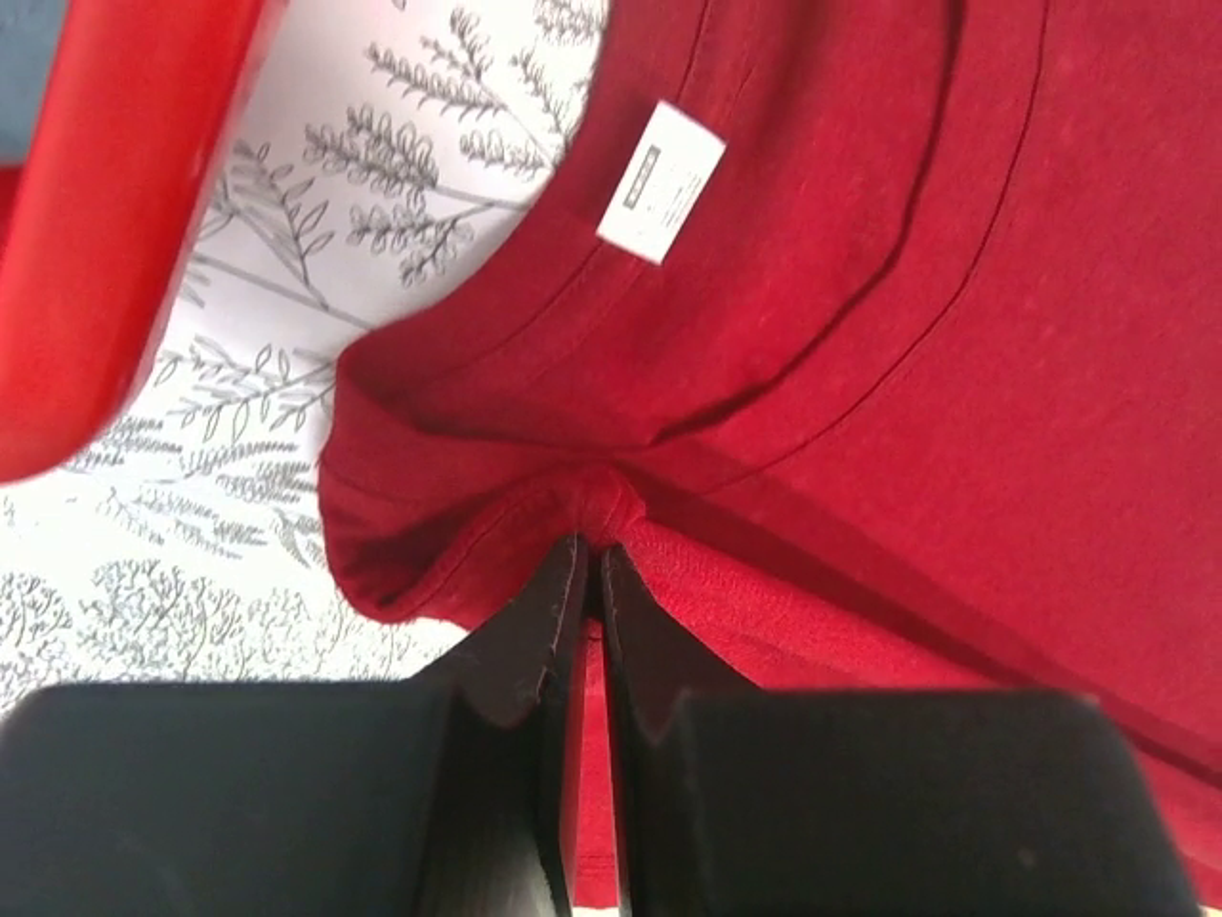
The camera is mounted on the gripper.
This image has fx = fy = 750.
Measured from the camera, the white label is 14.4 centimetres away.
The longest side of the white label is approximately 2.7 centimetres.
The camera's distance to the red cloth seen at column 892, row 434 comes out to 18.9 centimetres.
